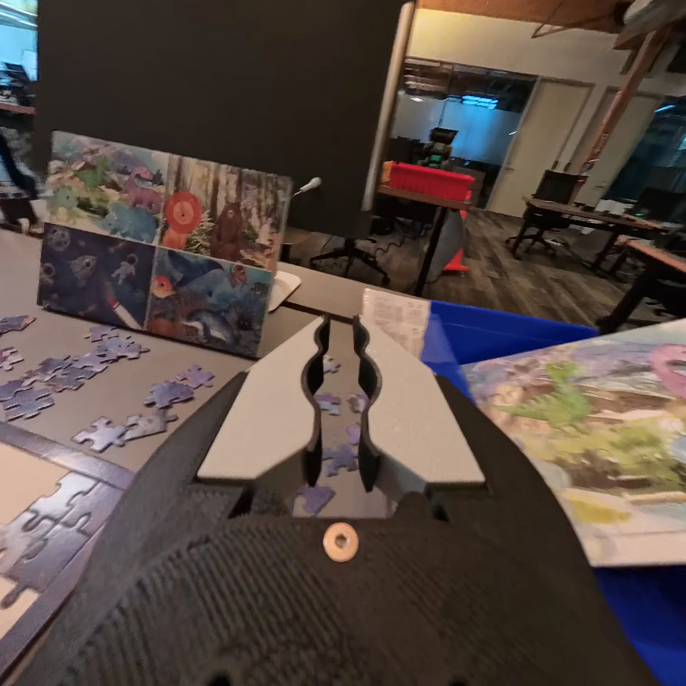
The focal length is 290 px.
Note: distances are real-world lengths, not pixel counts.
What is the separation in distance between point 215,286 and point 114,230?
14.6 centimetres

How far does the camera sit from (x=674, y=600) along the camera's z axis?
218 mm

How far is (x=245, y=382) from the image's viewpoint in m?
0.09

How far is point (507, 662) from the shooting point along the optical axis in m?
0.04

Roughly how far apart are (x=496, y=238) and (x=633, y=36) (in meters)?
3.07

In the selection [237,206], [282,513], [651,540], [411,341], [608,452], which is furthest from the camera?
[411,341]

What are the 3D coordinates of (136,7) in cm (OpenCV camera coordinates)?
(-24.3, -39.5, 33.9)

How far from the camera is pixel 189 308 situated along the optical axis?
14.28 inches

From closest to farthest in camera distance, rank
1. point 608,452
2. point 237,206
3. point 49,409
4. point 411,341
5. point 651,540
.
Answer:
1. point 651,540
2. point 608,452
3. point 49,409
4. point 237,206
5. point 411,341

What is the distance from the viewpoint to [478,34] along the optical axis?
4.93 meters

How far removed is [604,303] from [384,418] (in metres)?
3.84

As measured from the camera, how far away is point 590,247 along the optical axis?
3.93 m

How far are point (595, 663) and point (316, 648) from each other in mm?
37

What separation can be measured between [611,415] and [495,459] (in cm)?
28.5

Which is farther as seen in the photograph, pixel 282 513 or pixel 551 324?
pixel 551 324

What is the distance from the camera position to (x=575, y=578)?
0.05 m

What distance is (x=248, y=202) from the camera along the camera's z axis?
1.126 ft

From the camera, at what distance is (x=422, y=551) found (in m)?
0.05

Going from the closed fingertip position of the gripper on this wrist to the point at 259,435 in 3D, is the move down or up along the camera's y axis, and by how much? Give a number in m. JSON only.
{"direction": "down", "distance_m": 0.038}

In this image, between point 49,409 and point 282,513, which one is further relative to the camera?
point 49,409

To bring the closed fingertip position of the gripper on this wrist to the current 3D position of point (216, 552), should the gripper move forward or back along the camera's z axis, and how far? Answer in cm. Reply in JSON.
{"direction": "back", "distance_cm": 10.4}

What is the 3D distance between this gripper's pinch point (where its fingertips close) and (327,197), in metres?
0.27

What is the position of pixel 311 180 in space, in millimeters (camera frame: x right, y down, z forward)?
(-39, -199, 352)

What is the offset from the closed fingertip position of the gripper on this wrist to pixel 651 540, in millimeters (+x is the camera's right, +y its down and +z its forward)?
(204, 146, 38)

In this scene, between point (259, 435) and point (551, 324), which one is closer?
point (259, 435)

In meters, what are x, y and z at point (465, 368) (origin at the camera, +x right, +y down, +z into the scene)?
(0.156, 0.033, 0.366)

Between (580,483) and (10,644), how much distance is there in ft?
1.23
